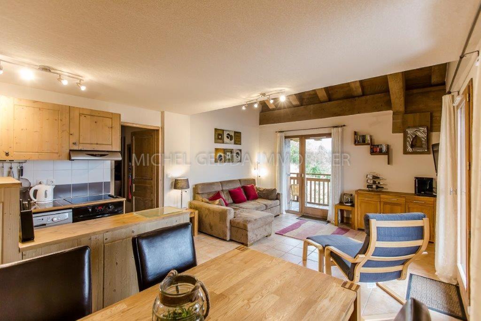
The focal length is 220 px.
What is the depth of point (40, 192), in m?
2.824
